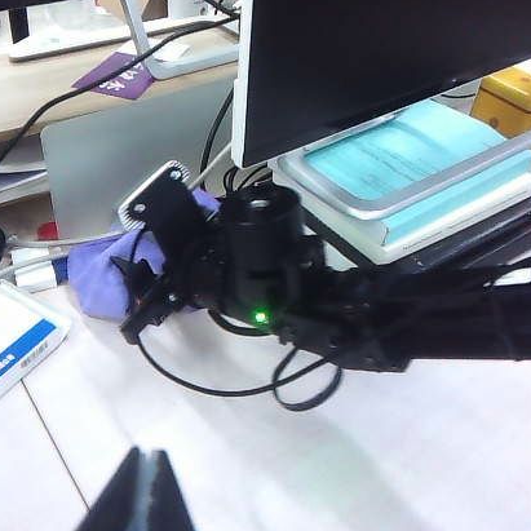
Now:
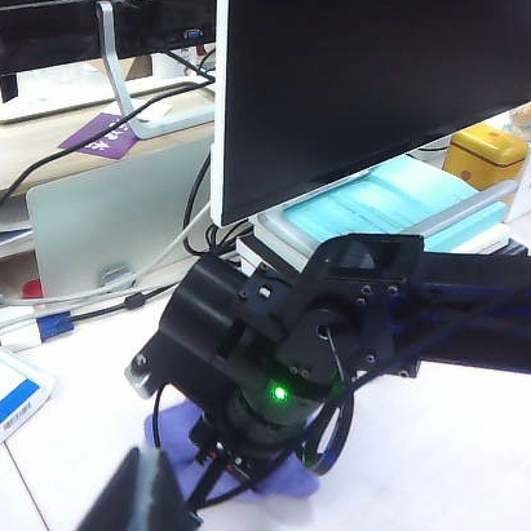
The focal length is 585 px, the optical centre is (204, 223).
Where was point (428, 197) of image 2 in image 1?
[454, 144]
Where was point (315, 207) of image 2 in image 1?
[338, 152]
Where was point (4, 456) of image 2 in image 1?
[21, 394]
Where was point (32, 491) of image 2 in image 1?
[50, 427]
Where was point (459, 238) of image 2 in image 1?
[486, 186]
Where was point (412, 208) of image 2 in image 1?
[438, 155]
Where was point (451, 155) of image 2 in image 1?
[479, 101]
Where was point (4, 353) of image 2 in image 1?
[20, 293]
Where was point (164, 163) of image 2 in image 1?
[182, 104]
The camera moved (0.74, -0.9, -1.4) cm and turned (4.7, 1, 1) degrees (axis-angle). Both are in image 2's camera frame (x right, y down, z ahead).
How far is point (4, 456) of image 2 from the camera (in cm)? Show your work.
Same point in image 1: (21, 394)
Lens distortion: small
Corrected for the turn = (21, 394) rotated by (-4.7, -1, -1) degrees = (8, 452)
Disparity in x = 8 - 4 = 4 px, too small to triangulate
Estimated depth ≈ 51.9 cm
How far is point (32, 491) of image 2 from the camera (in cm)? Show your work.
Same point in image 1: (50, 427)
Lens distortion: small
Corrected for the turn = (50, 427) rotated by (-4.7, -1, -1) degrees = (38, 487)
Disparity in x = 38 - 32 = 6 px, too small to triangulate
Estimated depth ≈ 49.2 cm
